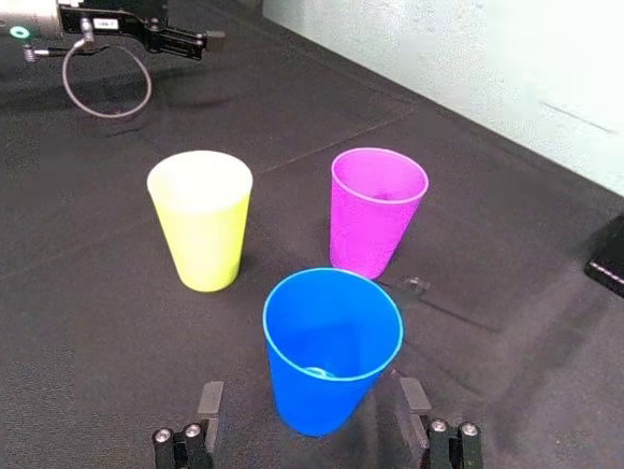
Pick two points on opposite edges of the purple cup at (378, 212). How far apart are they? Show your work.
Physical size: about 5.5 cm
Edge pixels: (330, 197), (409, 223)
Apparent size = sqrt((409 - 330)^2 + (223 - 197)^2) = 83 px
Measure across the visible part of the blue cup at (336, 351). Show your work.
Physical size: about 7.9 cm
Edge pixels: (324, 268), (347, 419)
Apparent size = sqrt((347 - 324)^2 + (419 - 268)^2) = 153 px
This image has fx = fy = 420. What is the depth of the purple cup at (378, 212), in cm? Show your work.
Distance from the camera = focal length * physical size / apparent size = 420 * 5.5 / 83 = 27.8 cm
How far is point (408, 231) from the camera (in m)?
0.367
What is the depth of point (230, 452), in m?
0.228
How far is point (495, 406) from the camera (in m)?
0.258
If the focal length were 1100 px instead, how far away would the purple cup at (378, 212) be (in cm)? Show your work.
Distance from the camera = focal length * physical size / apparent size = 1100 * 5.5 / 83 = 72.9 cm
